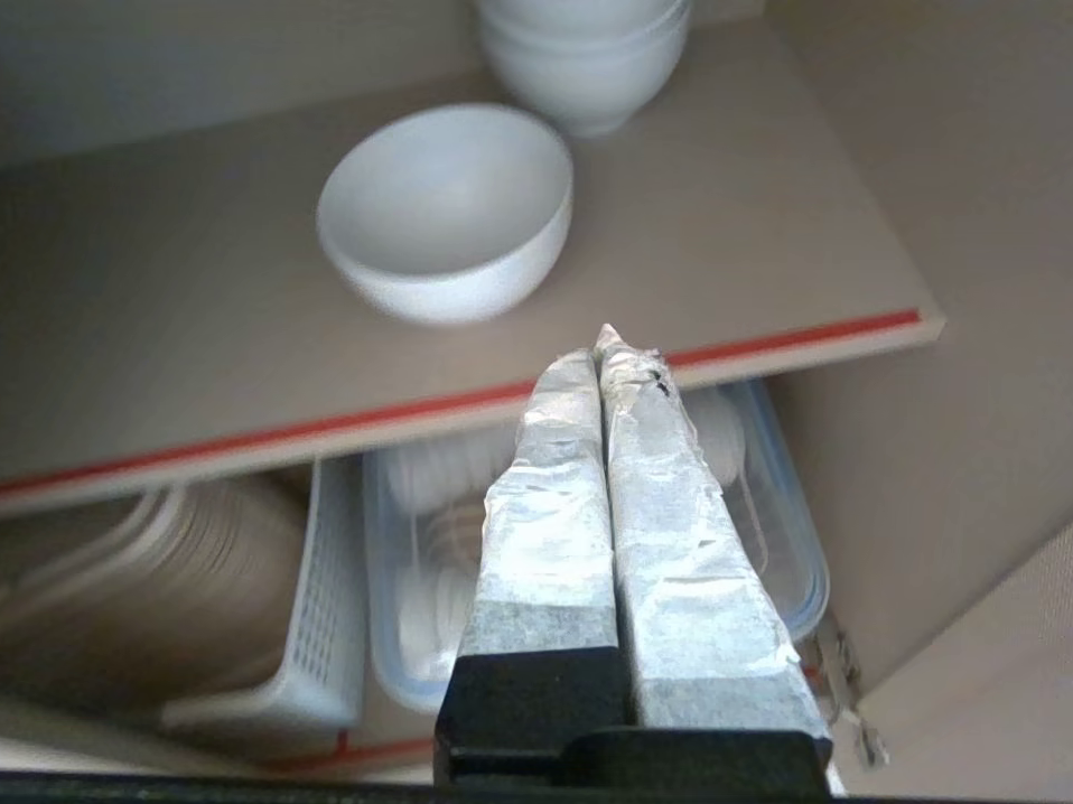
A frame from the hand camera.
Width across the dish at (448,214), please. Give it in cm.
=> 11.8 centimeters
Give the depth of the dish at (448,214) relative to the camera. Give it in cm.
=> 37.1 centimeters
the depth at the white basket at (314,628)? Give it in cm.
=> 56.5 centimeters
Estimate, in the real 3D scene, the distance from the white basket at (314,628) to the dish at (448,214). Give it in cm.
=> 36.0 centimeters
